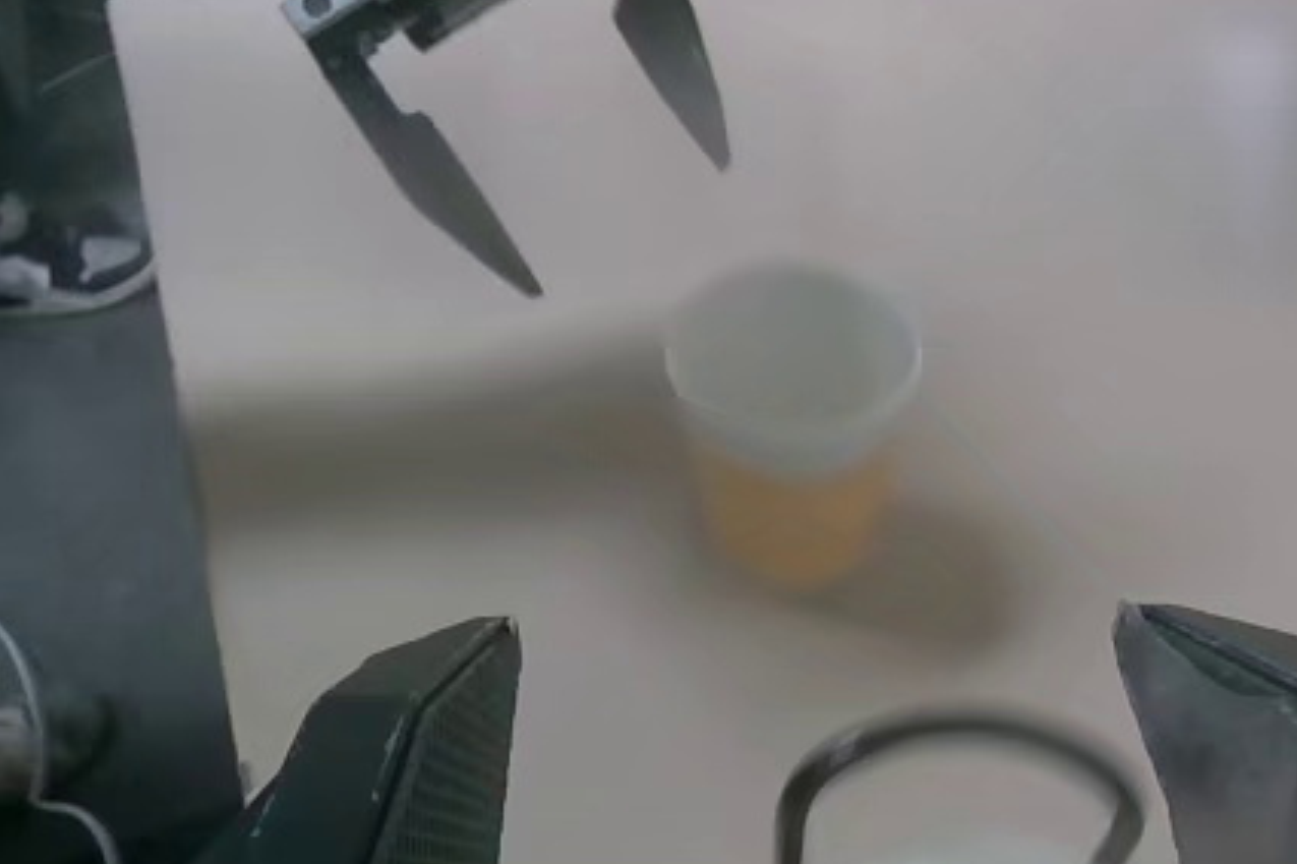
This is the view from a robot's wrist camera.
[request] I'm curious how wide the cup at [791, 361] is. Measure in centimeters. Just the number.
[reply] 6.3
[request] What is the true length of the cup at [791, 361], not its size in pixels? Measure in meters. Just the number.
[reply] 0.092
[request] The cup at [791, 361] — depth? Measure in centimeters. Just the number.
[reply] 35.9
